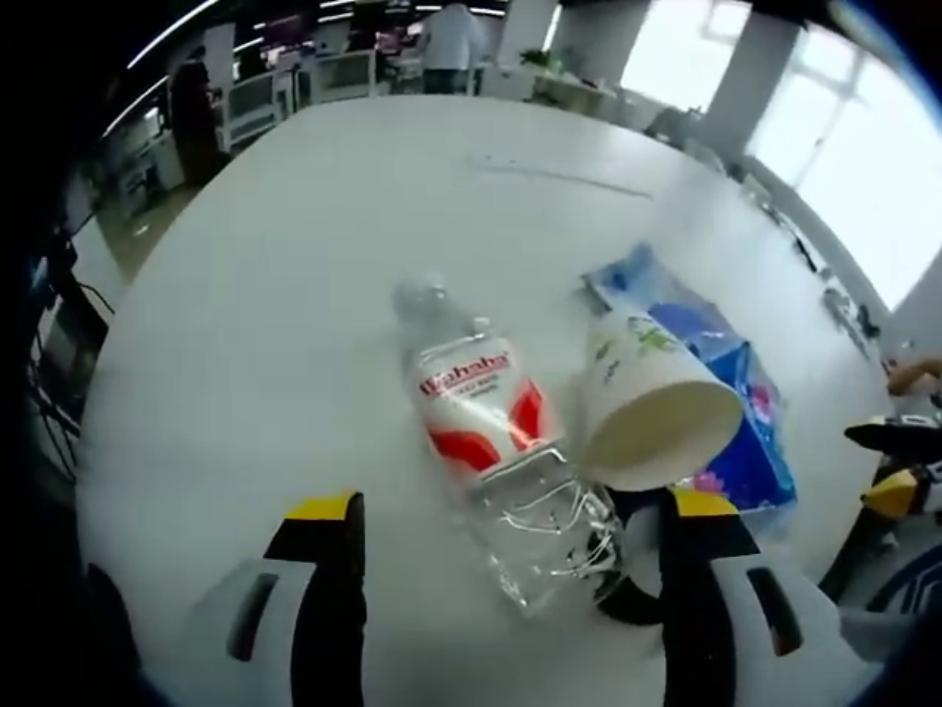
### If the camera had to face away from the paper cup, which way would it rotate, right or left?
left

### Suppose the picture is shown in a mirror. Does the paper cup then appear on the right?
no

